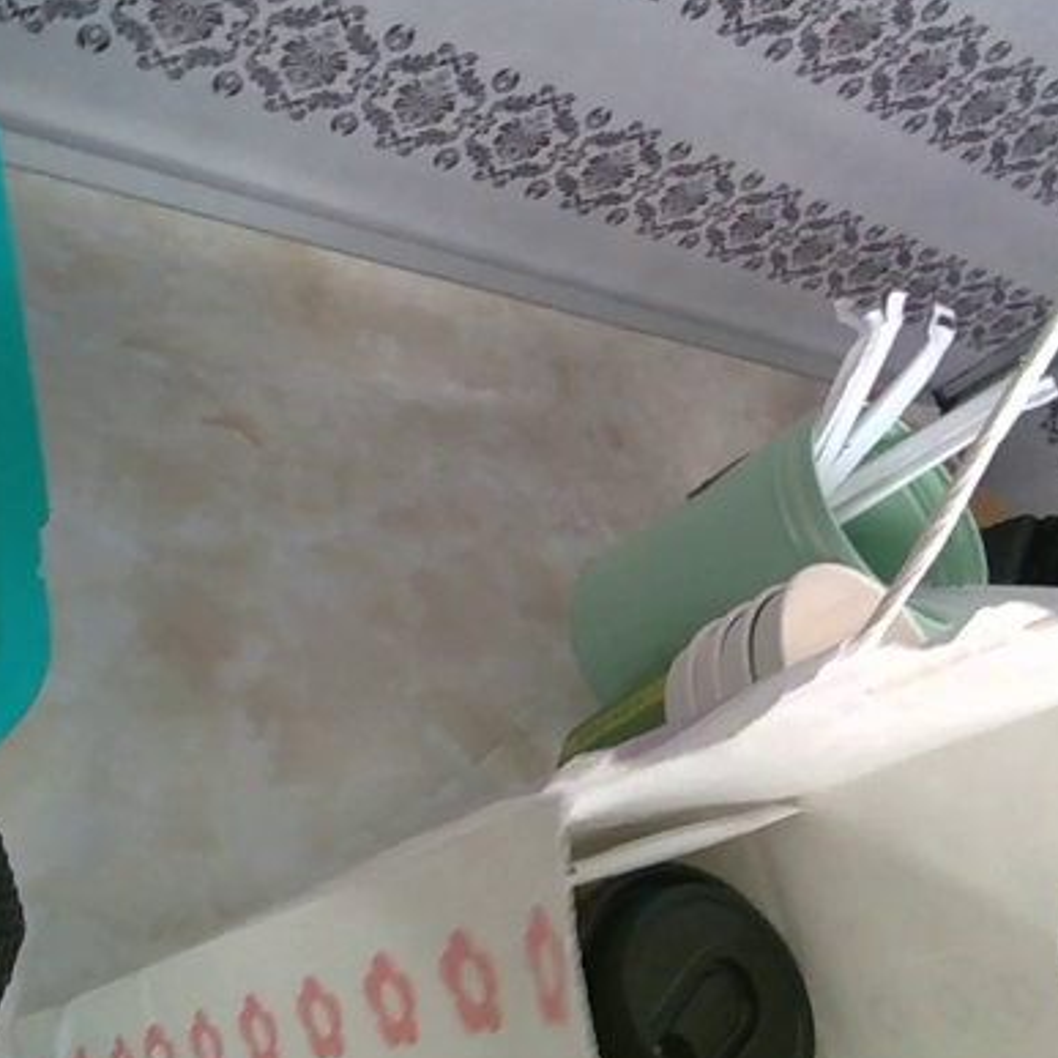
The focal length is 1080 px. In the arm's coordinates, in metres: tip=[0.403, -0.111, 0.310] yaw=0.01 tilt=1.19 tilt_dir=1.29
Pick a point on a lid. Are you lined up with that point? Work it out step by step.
Lid: at (695, 1023)
Going straight down, the gripper lands: left of the picture
Offset right in the picture ≈ 0.175 m
Offset up in the picture ≈ 0.034 m
Picture right, in the arm's axes = (cos(yaw), sin(yaw)) = (cos(0.01), sin(0.01)) = (1.000, 0.010)
Picture up, in the arm's axes = (-sin(yaw), cos(yaw)) = (-0.010, 1.000)
Move = offset right × picture right + offset up × picture up = 0.175 × (1.000, 0.010) + 0.034 × (-0.010, 1.000) = (0.175, 0.036) m
New position = tip + move = (0.403, -0.111) + (0.175, 0.036) = (0.578, -0.075) m
Length of the move = √(0.175² + 0.036²) = 0.179 m
Lined up (within 0.02 m)? 0.179 ≥ 0.02, so no
